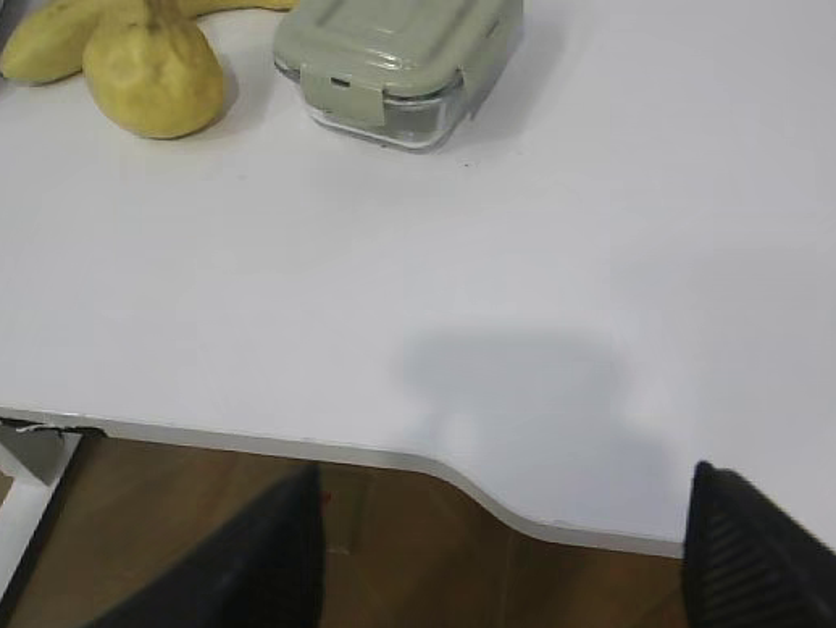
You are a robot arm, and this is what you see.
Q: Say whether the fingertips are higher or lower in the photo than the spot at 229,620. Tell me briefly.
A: In the photo, the fingertips appear higher than the spot at 229,620.
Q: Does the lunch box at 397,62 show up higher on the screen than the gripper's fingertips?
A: Yes.
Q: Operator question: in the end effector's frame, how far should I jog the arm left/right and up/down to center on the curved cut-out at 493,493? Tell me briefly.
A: Move 1 millimeter to the left and 113 millimeters down.
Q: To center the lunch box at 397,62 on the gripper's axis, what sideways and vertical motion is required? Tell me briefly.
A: It's 45 millimeters left and 44 millimeters up.
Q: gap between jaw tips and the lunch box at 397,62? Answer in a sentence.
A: The separation between the fingertips and the lunch box at 397,62 measures 325 millimeters.
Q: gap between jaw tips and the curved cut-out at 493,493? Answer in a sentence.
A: The separation between the fingertips and the curved cut-out at 493,493 measures 209 millimeters.
